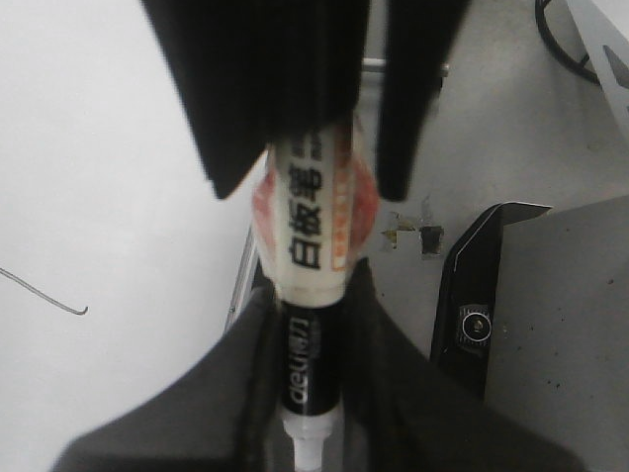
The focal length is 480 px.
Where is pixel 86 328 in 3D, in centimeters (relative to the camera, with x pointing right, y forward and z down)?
(-16.2, 35.2, 6.5)

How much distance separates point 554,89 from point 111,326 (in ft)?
3.753

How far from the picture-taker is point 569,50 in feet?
3.818

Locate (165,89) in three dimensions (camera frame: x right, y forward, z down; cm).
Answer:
(-12.1, 39.2, -11.9)

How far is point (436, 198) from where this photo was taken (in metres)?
1.139

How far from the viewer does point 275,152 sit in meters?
0.085

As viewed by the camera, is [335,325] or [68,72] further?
[68,72]

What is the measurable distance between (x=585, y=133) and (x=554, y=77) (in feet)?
0.521

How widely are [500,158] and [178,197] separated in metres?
0.926

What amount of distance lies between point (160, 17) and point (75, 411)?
0.353 metres

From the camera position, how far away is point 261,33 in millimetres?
75

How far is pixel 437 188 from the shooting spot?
3.757 feet

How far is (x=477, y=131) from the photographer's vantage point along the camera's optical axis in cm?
116.2

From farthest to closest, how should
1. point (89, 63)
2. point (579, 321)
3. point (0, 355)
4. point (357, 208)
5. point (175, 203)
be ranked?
1. point (579, 321)
2. point (175, 203)
3. point (89, 63)
4. point (0, 355)
5. point (357, 208)

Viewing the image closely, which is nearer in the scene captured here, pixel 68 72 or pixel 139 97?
pixel 68 72

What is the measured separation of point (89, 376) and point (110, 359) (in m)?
0.017

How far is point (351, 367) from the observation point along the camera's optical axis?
0.099m

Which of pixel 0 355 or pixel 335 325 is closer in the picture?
pixel 335 325

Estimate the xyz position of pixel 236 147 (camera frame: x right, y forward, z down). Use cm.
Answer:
(-1.3, 8.3, -1.5)

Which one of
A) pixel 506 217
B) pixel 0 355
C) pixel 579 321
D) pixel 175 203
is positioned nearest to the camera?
pixel 0 355

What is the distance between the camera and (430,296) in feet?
3.556

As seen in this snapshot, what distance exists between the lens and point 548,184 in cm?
109.4

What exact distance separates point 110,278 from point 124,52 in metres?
0.171
